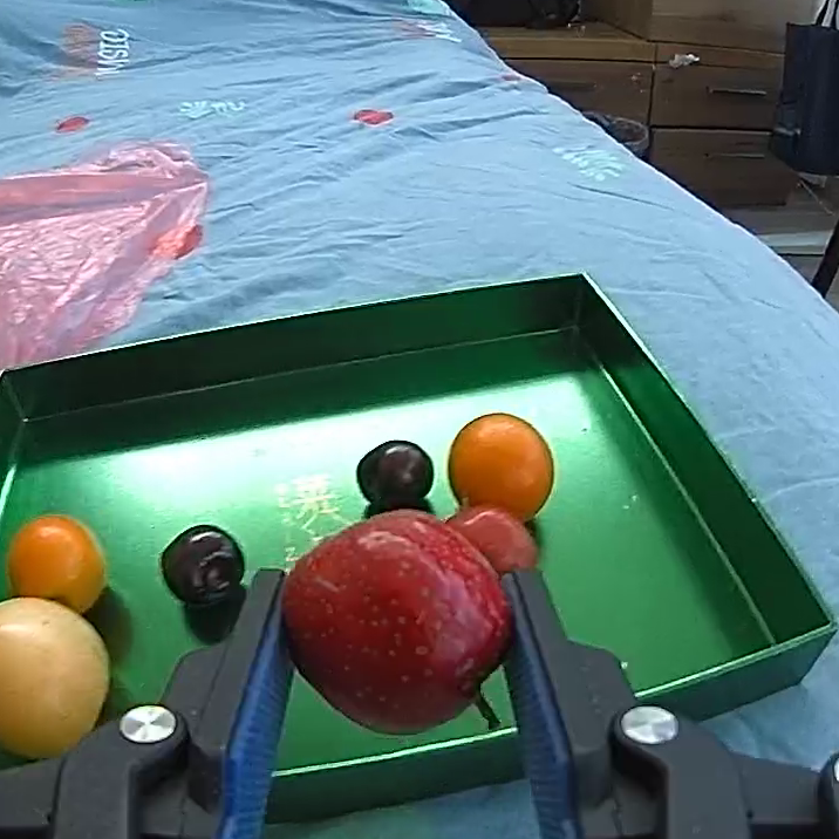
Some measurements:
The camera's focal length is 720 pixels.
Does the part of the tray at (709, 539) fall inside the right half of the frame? yes
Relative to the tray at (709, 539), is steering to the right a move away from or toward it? toward
